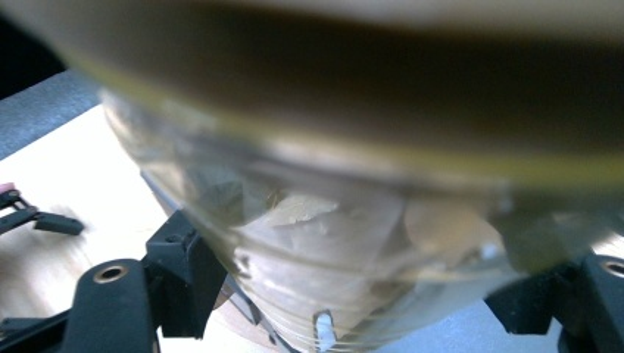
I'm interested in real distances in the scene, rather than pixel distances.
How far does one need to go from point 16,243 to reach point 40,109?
1.187m

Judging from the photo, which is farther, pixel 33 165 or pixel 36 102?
pixel 36 102

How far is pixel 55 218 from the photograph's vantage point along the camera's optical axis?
13.04 inches

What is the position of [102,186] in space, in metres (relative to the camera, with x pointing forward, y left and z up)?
(0.389, 0.256, -0.012)

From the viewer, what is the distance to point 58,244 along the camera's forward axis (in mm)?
348

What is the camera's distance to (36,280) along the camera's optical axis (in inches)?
12.89

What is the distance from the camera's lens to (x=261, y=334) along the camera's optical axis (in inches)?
11.92

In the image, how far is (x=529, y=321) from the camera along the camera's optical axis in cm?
7.2

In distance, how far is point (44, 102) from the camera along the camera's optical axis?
1.245 m

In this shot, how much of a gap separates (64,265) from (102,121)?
0.673ft

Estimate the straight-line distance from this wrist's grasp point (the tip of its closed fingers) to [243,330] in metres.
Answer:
0.249

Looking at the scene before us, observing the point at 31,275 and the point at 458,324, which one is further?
the point at 31,275

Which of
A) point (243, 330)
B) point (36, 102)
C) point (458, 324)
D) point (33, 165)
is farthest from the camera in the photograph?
point (36, 102)

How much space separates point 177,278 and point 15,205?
0.370 metres

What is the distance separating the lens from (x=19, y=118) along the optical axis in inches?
47.16

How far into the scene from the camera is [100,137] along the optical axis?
0.428 meters

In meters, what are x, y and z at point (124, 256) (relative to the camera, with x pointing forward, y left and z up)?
(0.344, 0.203, -0.087)

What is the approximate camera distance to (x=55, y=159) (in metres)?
0.407

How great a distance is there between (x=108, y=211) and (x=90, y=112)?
173 millimetres

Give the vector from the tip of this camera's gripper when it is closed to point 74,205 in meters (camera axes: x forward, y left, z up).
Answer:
(0.261, 0.288, -0.028)

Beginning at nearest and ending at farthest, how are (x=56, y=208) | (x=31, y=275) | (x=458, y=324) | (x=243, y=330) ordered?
(x=458, y=324) → (x=243, y=330) → (x=31, y=275) → (x=56, y=208)

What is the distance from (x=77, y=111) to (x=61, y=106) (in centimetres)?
7.3

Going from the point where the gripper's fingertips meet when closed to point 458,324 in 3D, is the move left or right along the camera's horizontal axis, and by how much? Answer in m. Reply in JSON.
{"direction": "right", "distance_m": 0.083}

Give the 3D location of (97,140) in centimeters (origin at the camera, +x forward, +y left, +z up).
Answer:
(42.6, 28.6, 4.8)

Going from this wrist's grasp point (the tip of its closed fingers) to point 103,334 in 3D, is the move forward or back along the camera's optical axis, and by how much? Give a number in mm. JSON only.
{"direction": "back", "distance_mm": 63}

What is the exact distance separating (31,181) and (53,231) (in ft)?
0.306
